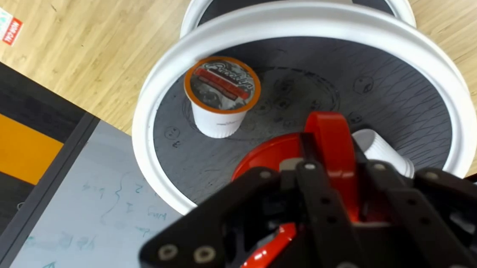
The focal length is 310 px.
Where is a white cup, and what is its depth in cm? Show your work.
Position in the image: (222, 84)
Endpoints: (191, 105), (259, 84)
Size in the image = sqrt((259 - 191)^2 + (105 - 84)^2) = 71 px
Actual size: about 4.7 cm
Depth = focal length * actual size / size in the image = 310 * 4.7 / 71 = 20.5 cm
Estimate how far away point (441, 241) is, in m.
0.08
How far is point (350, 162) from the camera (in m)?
0.14
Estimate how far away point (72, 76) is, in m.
0.46
